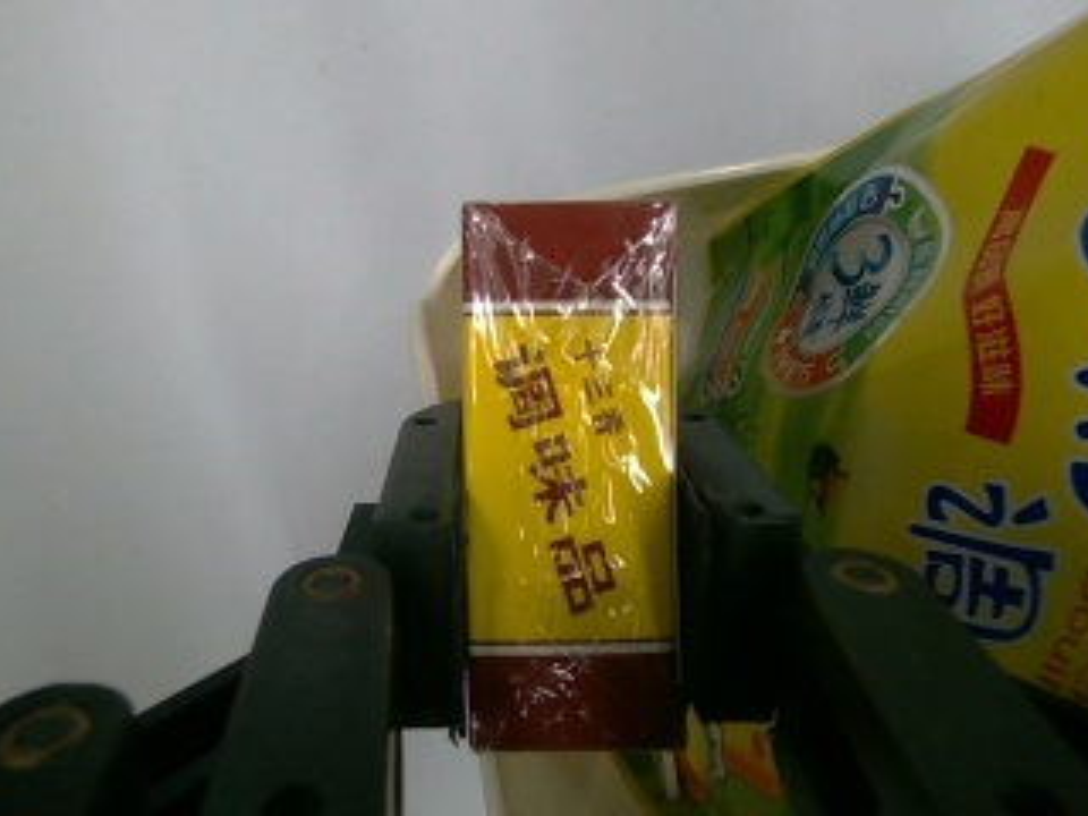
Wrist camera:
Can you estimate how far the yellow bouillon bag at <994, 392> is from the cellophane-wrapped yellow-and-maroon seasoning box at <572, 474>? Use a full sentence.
The Euclidean distance from the cellophane-wrapped yellow-and-maroon seasoning box at <572, 474> to the yellow bouillon bag at <994, 392> measures 5.5 cm.
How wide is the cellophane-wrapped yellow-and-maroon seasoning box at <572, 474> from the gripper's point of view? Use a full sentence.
The width of the cellophane-wrapped yellow-and-maroon seasoning box at <572, 474> is 2.4 cm.
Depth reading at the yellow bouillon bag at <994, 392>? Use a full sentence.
The camera sees the yellow bouillon bag at <994, 392> at a depth of 9.2 cm.
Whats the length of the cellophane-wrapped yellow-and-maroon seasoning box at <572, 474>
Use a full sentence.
The overall length of the cellophane-wrapped yellow-and-maroon seasoning box at <572, 474> works out to 6.2 cm.
